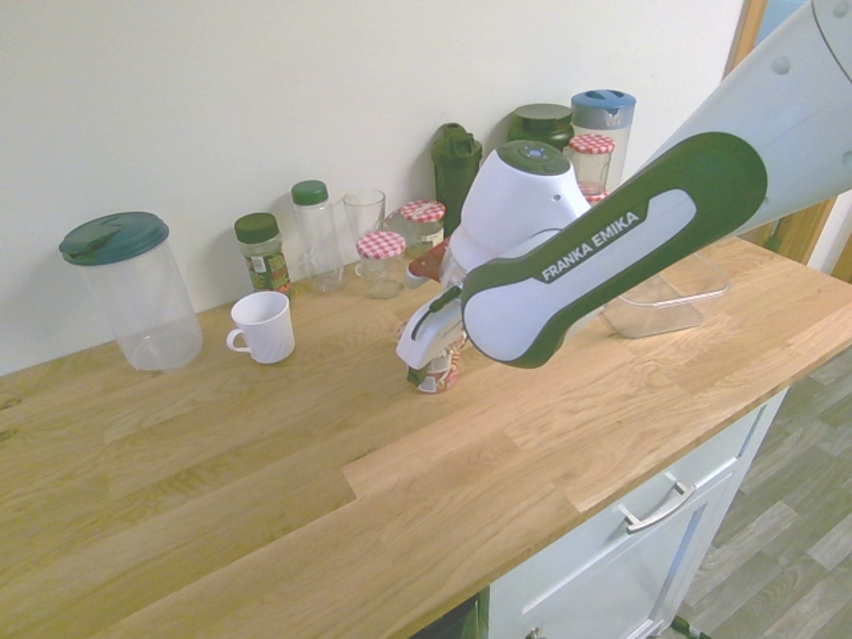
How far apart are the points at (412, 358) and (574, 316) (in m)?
0.24
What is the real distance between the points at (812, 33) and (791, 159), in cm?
6.5
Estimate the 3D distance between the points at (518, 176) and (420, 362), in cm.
23.4
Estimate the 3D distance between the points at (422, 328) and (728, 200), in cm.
32.1
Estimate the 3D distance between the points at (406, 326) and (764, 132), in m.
0.37
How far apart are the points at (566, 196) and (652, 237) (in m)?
0.14
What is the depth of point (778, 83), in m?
0.29
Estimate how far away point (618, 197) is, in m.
0.34
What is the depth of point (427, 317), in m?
0.55
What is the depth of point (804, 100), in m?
0.29
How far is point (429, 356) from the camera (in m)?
0.60
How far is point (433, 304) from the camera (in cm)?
55.0
